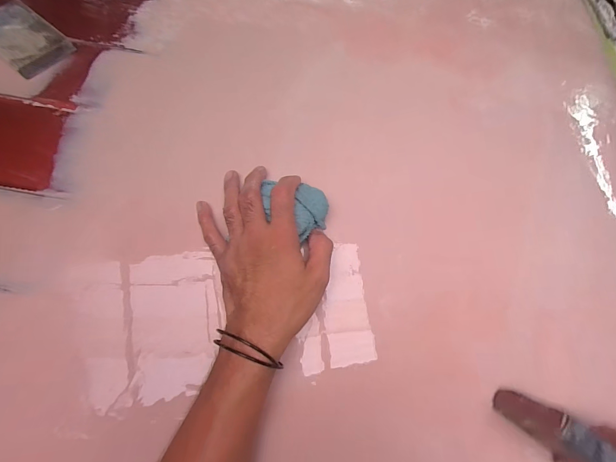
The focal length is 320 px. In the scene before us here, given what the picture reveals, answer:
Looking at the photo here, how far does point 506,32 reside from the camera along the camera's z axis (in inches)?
20.90

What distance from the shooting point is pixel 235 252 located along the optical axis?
0.318 metres

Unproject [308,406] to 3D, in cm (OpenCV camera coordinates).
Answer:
(0.1, 17.1, 32.9)

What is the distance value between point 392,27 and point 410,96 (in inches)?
5.04

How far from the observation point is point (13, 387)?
460 mm

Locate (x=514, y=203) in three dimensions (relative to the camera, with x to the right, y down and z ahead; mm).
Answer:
(261, -36, 412)

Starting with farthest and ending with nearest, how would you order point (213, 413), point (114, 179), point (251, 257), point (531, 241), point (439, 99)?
point (439, 99) → point (531, 241) → point (114, 179) → point (251, 257) → point (213, 413)

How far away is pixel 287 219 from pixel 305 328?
0.114 meters

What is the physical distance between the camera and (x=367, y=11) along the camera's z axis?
49.1cm

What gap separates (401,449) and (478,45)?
0.571m

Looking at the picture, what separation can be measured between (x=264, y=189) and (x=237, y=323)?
0.462 ft

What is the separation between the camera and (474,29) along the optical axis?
51.8 cm

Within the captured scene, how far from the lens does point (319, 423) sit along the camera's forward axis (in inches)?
12.95

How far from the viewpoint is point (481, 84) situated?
47.6 cm

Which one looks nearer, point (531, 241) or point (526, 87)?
point (531, 241)

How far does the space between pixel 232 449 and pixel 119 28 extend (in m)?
0.522

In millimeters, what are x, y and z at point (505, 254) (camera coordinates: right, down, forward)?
(239, 28, 397)

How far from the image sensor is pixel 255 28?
448 millimetres

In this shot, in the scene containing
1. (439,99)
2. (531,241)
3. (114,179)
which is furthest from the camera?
(439,99)

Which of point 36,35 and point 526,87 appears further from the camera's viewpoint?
point 526,87

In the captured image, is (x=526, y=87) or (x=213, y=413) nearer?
(x=213, y=413)

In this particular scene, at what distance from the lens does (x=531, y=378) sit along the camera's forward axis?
370 mm

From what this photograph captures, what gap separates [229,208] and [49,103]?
0.878 ft
